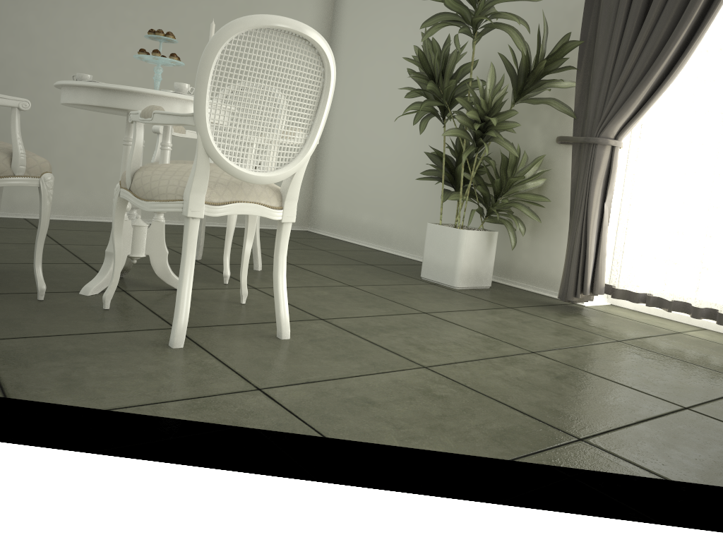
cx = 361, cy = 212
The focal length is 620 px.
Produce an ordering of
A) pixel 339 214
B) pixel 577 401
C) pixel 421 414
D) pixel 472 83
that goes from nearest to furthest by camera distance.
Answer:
pixel 421 414 → pixel 577 401 → pixel 472 83 → pixel 339 214

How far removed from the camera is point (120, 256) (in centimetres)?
229

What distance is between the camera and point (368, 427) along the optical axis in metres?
1.52

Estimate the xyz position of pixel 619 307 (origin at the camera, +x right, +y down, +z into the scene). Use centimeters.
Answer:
(154, 57, 371)

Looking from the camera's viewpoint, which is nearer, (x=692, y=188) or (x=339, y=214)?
(x=692, y=188)

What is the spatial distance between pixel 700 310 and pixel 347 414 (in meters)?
2.24

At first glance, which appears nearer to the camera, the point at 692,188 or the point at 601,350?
the point at 601,350

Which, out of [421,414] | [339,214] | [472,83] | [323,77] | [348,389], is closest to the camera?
[421,414]

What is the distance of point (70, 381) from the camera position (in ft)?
5.21

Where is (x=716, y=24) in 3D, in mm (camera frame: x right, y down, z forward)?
(1772, -936, 3107)

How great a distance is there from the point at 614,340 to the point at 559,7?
216 cm

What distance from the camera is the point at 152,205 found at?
2037 millimetres

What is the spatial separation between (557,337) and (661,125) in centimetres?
134

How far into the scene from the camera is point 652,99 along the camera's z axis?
10.3 feet

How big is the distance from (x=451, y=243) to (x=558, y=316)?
77 centimetres

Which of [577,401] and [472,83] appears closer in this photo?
[577,401]

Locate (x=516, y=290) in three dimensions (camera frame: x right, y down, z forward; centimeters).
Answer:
(97, 49, 389)

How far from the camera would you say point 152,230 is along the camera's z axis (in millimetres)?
2695

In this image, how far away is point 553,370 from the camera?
220cm

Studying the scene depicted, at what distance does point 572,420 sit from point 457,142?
8.40 feet

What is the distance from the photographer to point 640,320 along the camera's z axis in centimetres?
338

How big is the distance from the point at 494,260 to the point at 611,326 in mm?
1158

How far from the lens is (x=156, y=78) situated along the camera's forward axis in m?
2.64
